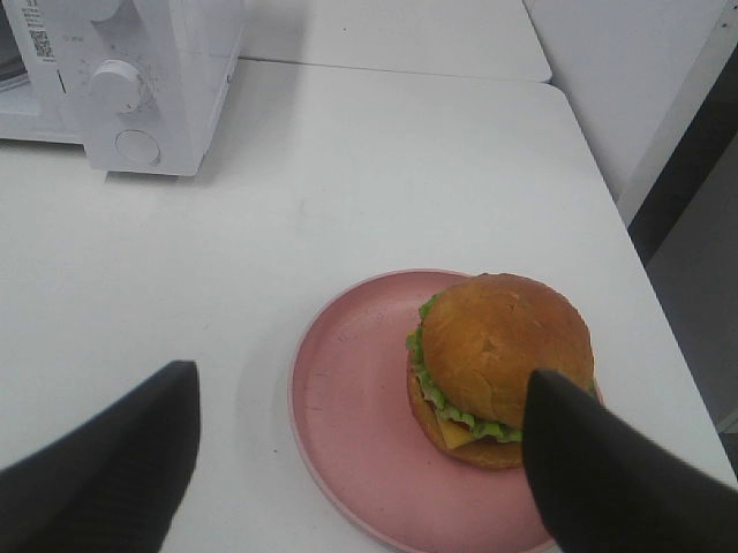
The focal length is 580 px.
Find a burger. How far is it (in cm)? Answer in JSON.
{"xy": [502, 362], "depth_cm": 29.0}
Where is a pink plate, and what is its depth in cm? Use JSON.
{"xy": [369, 427], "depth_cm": 35.5}
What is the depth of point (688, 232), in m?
0.972
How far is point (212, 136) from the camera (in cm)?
57.9
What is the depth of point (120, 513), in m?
0.081
